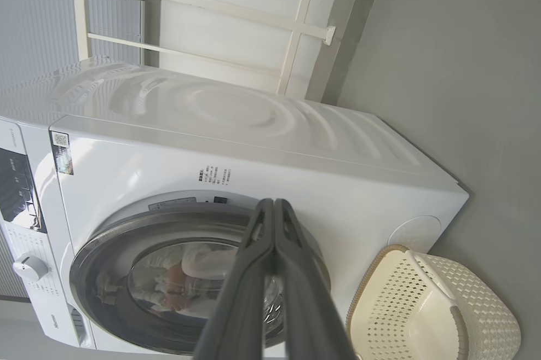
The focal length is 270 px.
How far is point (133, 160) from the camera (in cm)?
36.3
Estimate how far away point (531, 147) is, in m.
0.379
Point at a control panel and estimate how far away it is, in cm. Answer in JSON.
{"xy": [8, 184], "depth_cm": 37.0}
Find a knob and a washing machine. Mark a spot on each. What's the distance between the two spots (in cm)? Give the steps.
Knob: at (29, 267), depth ~ 42.4 cm
Washing machine: at (255, 147), depth ~ 41.4 cm
Difference across the image ~ 42.6 cm
Depth difference = 42.4 - 41.4 = 1.0 cm
Distance = sqrt(difference across the image**2 + depth difference**2) = sqrt(42.6**2 + 1.0**2) = 42.6 cm
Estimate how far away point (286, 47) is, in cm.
106.3
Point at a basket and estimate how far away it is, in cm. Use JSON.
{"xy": [430, 305], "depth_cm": 51.4}
